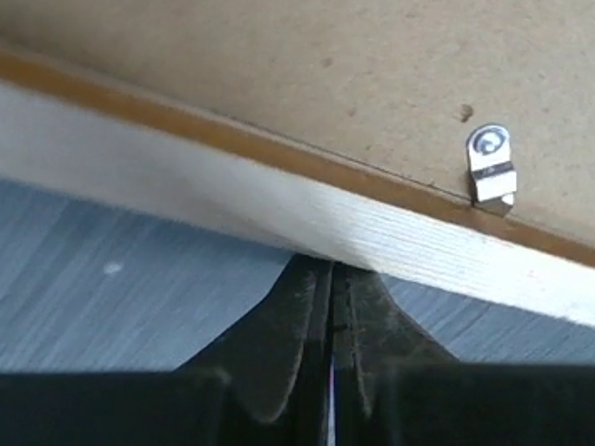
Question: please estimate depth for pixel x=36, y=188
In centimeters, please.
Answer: Around 12.5 centimeters.

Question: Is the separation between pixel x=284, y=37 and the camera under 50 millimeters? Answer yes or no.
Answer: No

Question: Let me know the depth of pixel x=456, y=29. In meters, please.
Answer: Roughly 0.113 meters from the viewpoint.

